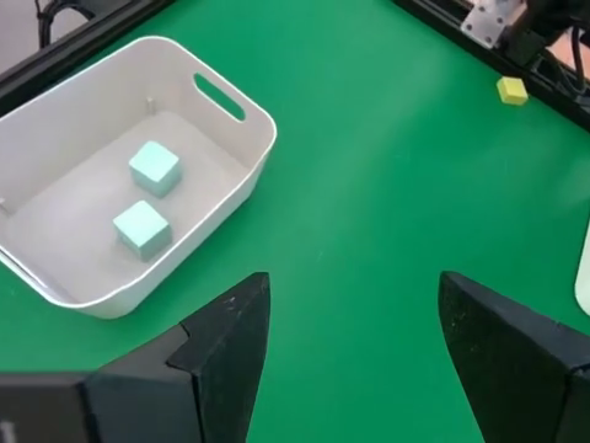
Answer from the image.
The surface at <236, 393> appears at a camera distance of 7.7 centimeters.
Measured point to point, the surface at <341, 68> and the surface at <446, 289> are 42.0 centimeters apart.
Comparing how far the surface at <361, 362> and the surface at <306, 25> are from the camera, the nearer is the surface at <361, 362>.
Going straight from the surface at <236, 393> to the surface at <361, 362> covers 27.3 centimeters.
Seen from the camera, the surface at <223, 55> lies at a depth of 44.0 centimeters.
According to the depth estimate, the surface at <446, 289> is 9.8 centimeters from the camera.
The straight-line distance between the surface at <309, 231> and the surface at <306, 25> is 27.5 centimeters.
